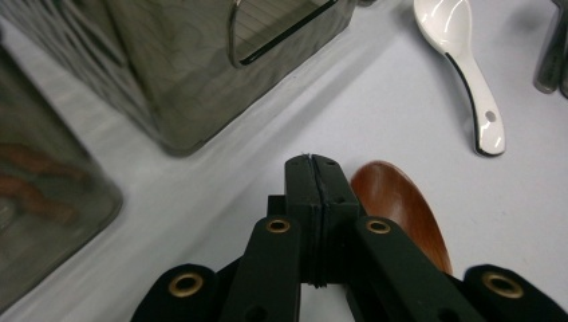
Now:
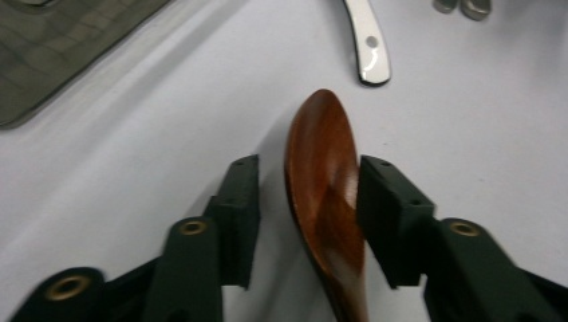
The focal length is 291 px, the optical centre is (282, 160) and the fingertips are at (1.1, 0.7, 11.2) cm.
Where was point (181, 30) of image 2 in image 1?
[317, 84]
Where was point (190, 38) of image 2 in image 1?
[325, 92]
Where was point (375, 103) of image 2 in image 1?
[492, 173]
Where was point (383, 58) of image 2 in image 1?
[500, 132]
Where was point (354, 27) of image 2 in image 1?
[474, 102]
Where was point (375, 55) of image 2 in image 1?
[493, 129]
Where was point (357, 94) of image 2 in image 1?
[474, 162]
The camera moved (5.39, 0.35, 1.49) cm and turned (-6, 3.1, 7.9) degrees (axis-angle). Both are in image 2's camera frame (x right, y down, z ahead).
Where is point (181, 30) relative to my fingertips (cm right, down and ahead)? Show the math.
Match in image 1: (317, 84)
Lens distortion: small
With the camera's turn undone = (317, 84) rotated by (6, -3.1, -7.9) degrees = (289, 48)
Parallax in x = 289 - 181 = 108 px
Pixels from centre = 289 - 282 = 7 px
Depth = (focal length × move right - pixels from centre × move ahead) / parallax = (291 × 5.39 - 7 × 1.49) / 108 = (1568.49 - 10.43) / 108 = 1558.06 / 108 = 14.4 cm
Right of the camera = (x - centre x) × depth / focal length = (181 - 282) × 14.4 / 291 = -5.0 cm
Down from the camera = (y - centre y) × depth / focal length = (30 - 160) × 14.4 / 291 = -6.4 cm
From the fingertips = (right, down, depth) - fingertips = (-5.0, -6.4, 14.4) - (1.1, 0.7, 11.2) = (-6.1, -7.1, 3.2) cm
If I closed now, would that point be between the fingertips? no
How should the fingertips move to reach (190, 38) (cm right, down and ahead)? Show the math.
Match in image 1: (325, 92)
Lens distortion: small
With the camera's turn undone = (325, 92) rotated by (6, -3.1, -7.9) degrees = (298, 55)
Parallax in x = 298 - 190 = 108 px
Pixels from centre = 298 - 282 = 16 px
Depth = (focal length × move right - pixels from centre × move ahead) / parallax = (291 × 5.39 - 16 × 1.49) / 108 = (1568.49 - 23.84) / 108 = 1544.65 / 108 = 14.3 cm
Right of the camera = (x - centre x) × depth / focal length = (190 - 282) × 14.3 / 291 = -4.5 cm
Down from the camera = (y - centre y) × depth / focal length = (38 - 160) × 14.3 / 291 = -6.0 cm
From the fingertips = (right, down, depth) - fingertips = (-4.5, -6.0, 14.3) - (1.1, 0.7, 11.2) = (-5.6, -6.7, 3.1) cm
If I closed now, would that point be between the fingertips? no
